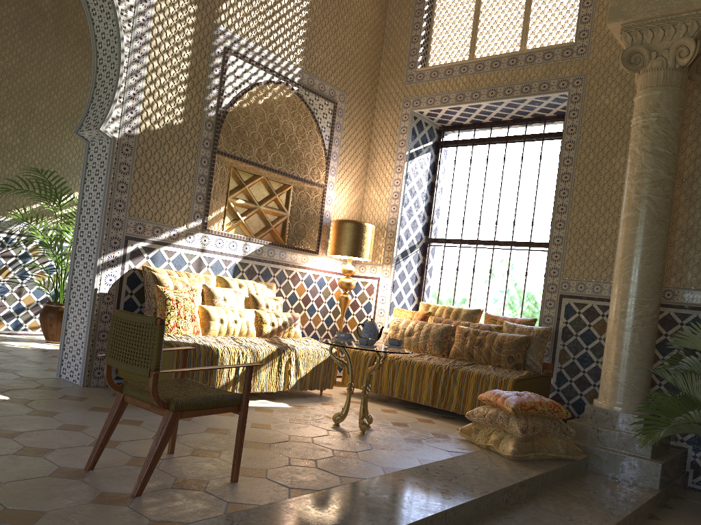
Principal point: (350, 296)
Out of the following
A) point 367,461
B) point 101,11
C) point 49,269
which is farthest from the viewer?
point 49,269

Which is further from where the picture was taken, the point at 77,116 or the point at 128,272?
the point at 77,116

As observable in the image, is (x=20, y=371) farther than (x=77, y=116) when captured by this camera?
No

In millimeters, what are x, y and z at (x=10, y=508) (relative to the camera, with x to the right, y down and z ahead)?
(-2033, 1274, 3626)

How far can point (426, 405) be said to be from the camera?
9369 mm

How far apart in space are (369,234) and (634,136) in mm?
4281

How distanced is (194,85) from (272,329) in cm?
356

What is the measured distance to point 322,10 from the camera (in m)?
10.1

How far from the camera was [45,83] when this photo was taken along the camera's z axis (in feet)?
38.2

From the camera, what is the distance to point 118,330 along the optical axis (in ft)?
14.5

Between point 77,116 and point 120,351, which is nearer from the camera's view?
point 120,351

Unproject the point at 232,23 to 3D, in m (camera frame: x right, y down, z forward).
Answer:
(-1.70, -3.92, 8.70)

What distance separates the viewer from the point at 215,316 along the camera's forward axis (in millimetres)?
8002

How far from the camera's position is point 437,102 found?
10.5 meters

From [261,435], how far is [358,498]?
6.03 feet

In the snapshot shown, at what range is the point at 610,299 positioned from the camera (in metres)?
7.69

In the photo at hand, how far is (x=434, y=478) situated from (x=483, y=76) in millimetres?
7121

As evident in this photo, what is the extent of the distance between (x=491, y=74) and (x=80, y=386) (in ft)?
25.4

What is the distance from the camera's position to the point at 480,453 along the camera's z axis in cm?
659

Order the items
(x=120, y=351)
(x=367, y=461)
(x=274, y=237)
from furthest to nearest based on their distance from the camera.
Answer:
(x=274, y=237) > (x=367, y=461) > (x=120, y=351)

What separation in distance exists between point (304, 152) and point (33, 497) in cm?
734

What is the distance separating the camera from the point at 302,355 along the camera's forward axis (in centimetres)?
853

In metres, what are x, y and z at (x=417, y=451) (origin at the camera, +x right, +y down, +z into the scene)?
(0.70, 1.62, 6.32)
